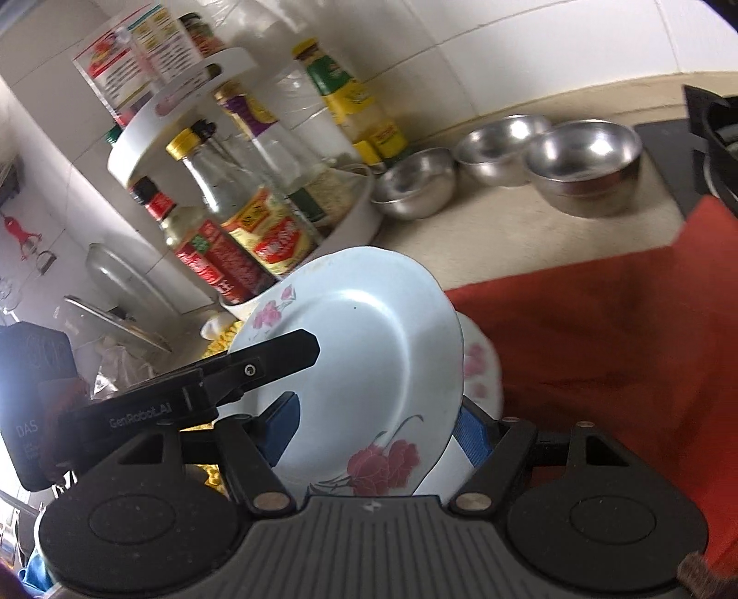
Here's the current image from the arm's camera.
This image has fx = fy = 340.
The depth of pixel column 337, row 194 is 38.0 cm.
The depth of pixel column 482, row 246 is 31.0 cm.
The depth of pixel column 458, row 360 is 12.2 cm.
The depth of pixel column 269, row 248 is 35.6 cm.
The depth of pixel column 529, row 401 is 18.8 cm.
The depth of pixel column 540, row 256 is 25.8 cm.
